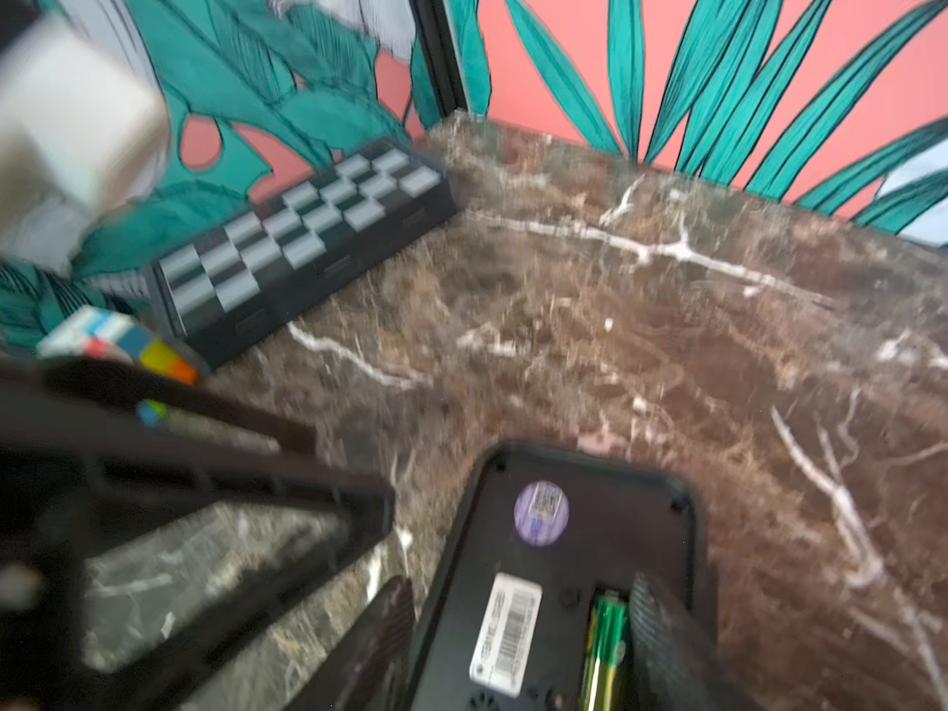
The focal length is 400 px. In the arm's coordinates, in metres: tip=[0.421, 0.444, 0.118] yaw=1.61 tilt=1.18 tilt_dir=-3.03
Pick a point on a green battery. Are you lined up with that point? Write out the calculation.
Green battery: at (604, 670)
Going straight down, the gripper lands at: (549, 640)
Error right in the picture ≈ 0.019 m
Error up in the picture ≈ -0.009 m
Picture right, in the arm's axes = (cos(yaw), sin(yaw)) = (cos(1.61), sin(1.61)) = (-0.039, 0.999)
Picture up, in the arm's axes = (-sin(yaw), cos(yaw)) = (-0.999, -0.039)
Move = error right · picture right + error up · picture up = 0.019 · (-0.039, 0.999) + (-0.009) · (-0.999, -0.039) = (0.008, 0.019) m
Target = tip + move = (0.421, 0.444) + (0.008, 0.019) = (0.429, 0.463) m
Distance to move = √(0.008² + 0.019²) = 0.021 m
Lined up (within 0.02 m)? 0.021 ≥ 0.02, so no
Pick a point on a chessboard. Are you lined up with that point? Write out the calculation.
Chessboard: at (237, 282)
Going straight down, the gripper lands at: (549, 640)
Error right in the picture ≈ -0.227 m
Error up in the picture ≈ 0.214 m
Picture right, in the arm's axes = (cos(yaw), sin(yaw)) = (cos(1.61), sin(1.61)) = (-0.039, 0.999)
Picture up, in the arm's axes = (-sin(yaw), cos(yaw)) = (-0.999, -0.039)
Move = error right · picture right + error up · picture up = -0.227 · (-0.039, 0.999) + 0.214 · (-0.999, -0.039) = (-0.205, -0.235) m
Target = tip + move = (0.421, 0.444) + (-0.205, -0.235) = (0.216, 0.209) m
Distance to move = √((-0.205)² + (-0.235)²) = 0.312 m
Lined up (within 0.02 m)? 0.312 ≥ 0.02, so no
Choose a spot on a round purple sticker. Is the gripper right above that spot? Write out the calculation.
Round purple sticker: at (541, 505)
Going straight down, the gripper lands at: (549, 640)
Error right in the picture ≈ -0.001 m
Error up in the picture ≈ 0.045 m
Picture right, in the arm's axes = (cos(yaw), sin(yaw)) = (cos(1.61), sin(1.61)) = (-0.039, 0.999)
Picture up, in the arm's axes = (-sin(yaw), cos(yaw)) = (-0.999, -0.039)
Move = error right · picture right + error up · picture up = -0.001 · (-0.039, 0.999) + 0.045 · (-0.999, -0.039) = (-0.045, -0.003) m
Target = tip + move = (0.421, 0.444) + (-0.045, -0.003) = (0.376, 0.441) m
Distance to move = √((-0.045)² + (-0.003)²) = 0.045 m
Lined up (within 0.02 m)? 0.045 ≥ 0.02, so no
